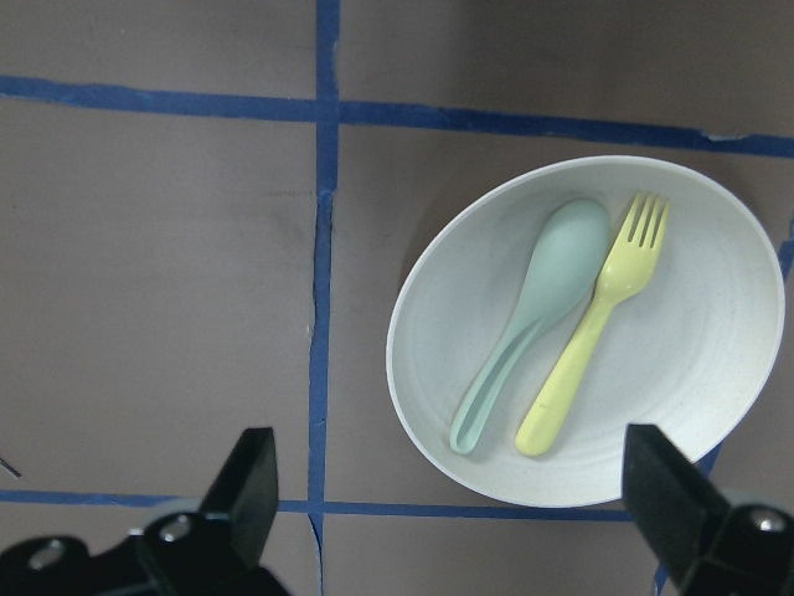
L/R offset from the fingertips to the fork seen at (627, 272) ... Right by 9.0 cm
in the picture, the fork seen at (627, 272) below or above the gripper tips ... Above
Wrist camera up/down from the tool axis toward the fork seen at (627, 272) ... Up
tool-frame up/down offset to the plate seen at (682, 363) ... Down by 3.0 cm
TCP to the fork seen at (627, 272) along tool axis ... 12.7 cm
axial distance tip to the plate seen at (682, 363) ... 15.8 cm
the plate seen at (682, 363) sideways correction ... Right by 13.6 cm
